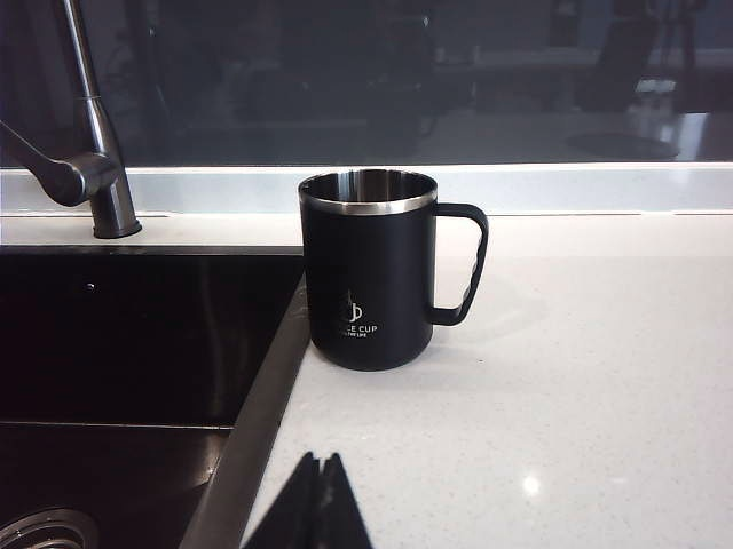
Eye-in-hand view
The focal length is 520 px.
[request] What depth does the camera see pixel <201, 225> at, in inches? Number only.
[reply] 23.2
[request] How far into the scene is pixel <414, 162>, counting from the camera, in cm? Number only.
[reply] 60.2
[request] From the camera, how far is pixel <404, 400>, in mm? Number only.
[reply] 302
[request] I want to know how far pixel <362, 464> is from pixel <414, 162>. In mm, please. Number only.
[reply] 414
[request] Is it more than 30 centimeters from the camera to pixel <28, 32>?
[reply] Yes.
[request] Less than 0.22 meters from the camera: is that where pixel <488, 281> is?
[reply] No.
